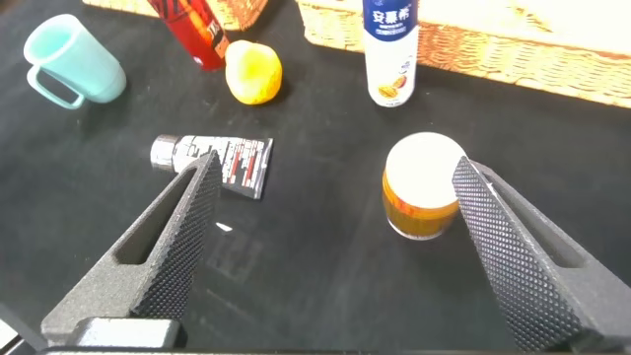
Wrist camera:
(1) If I'm looking through this camera, how far away is the surface at (300, 316) in millimeters? Return JSON.
Solution: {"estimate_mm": 298}
(2) Estimate, in the real 3D scene, the distance from the surface at (430, 228) to the surface at (300, 316). I need it in millimeters. Return JSON.
Solution: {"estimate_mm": 144}
(3) How far is the surface at (76, 73) from me, looking through this camera in millimeters? Return JSON.
Solution: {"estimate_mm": 417}
(4) Out of the surface at (346, 233) and the surface at (430, 228), which one is the farther away? Return JSON.
Solution: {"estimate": "surface at (346, 233)"}
(5) At what distance from the camera does the surface at (589, 209) appear in millimeters? Return JSON.
Solution: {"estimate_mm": 270}
